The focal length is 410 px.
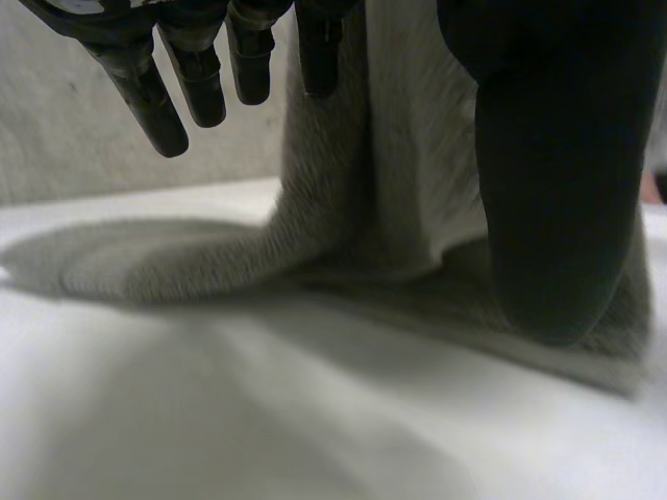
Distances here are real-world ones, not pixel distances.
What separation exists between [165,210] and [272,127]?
0.970ft

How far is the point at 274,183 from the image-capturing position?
0.751 metres

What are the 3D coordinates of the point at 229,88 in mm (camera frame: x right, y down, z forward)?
(-177, -280, 689)

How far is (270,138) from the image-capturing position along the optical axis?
77.1 cm

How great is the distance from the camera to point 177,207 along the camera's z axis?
1.920 ft

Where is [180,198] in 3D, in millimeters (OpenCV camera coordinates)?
(-235, -84, 623)

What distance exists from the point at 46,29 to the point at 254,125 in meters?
0.321

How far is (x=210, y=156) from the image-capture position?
0.700 metres

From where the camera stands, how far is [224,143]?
71.2cm

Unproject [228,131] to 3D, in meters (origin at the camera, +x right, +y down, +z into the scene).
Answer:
(-0.184, -0.212, 0.711)

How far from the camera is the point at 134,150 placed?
0.617 m

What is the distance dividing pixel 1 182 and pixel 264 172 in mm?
396

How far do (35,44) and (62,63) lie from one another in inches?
1.22

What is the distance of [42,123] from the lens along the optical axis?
1.747 feet

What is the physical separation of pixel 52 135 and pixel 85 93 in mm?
74

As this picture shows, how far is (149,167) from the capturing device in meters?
0.636

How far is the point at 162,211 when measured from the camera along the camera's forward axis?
0.562 metres
